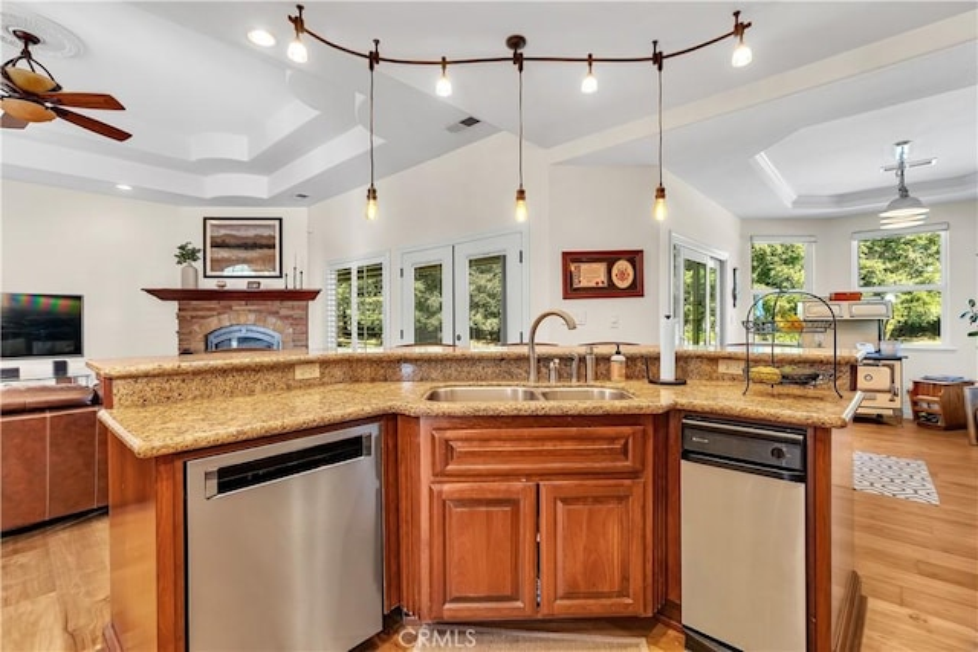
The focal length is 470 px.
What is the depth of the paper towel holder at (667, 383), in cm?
217.2
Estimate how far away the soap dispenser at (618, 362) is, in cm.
231.6
